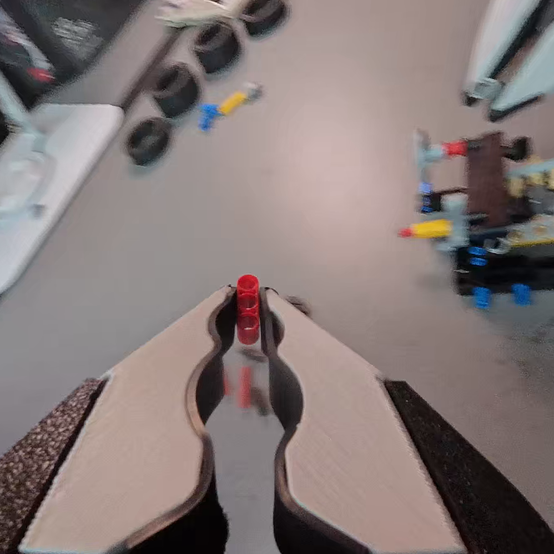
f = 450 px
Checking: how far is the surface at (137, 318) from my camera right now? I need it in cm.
30.4
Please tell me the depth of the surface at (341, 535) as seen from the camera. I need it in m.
0.062
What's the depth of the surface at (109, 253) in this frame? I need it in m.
0.353
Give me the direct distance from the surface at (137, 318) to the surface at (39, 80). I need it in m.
0.381
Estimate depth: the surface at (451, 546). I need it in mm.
61
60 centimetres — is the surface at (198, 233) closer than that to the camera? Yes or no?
yes
